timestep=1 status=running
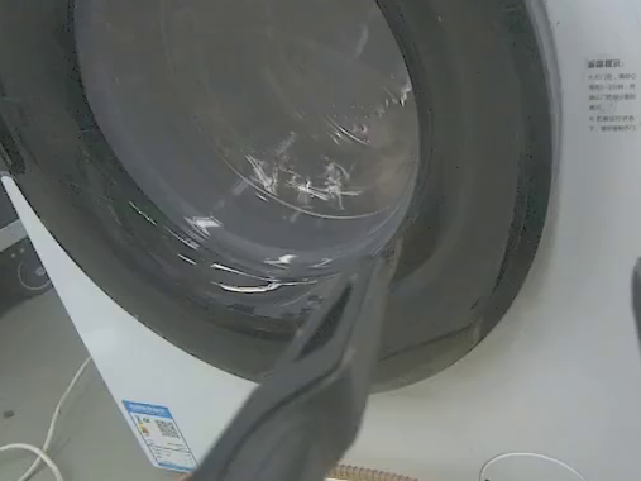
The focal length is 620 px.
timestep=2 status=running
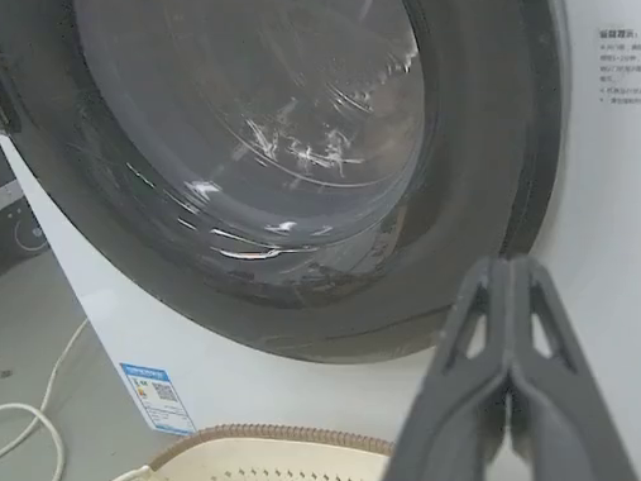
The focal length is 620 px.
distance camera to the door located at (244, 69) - 543 mm.
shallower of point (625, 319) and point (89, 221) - Point (625, 319).
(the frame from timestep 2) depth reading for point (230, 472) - 654 mm.
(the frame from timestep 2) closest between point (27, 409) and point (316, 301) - Point (316, 301).
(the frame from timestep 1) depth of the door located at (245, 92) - 545 mm.
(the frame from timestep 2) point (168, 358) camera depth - 746 mm.
